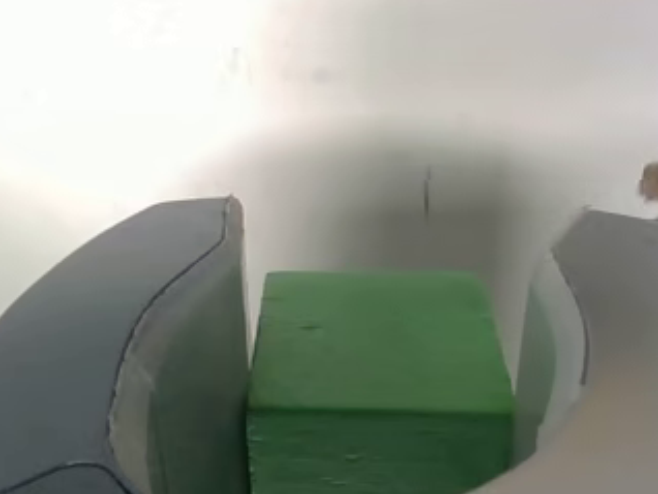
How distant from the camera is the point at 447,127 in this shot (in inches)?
9.09

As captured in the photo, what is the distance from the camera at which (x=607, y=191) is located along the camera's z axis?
0.789ft

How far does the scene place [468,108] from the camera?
22.8 cm

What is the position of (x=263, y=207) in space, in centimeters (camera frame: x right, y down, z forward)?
(-2.0, -1.2, 24.3)

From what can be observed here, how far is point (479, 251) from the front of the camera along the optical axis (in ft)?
0.82

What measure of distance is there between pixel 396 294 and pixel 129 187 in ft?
0.40

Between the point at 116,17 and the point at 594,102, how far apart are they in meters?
0.13

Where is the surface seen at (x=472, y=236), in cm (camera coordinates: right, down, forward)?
(4.2, -0.3, 24.8)

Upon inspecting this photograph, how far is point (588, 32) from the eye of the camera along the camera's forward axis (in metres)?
0.22

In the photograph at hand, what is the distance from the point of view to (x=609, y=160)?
23.6 cm

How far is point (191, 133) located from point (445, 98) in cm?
7.2

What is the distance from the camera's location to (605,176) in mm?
238

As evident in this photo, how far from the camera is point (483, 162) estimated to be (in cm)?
23.6

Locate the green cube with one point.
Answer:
[375,391]

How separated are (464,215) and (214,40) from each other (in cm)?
8.9

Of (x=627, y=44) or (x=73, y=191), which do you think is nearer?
(x=627, y=44)
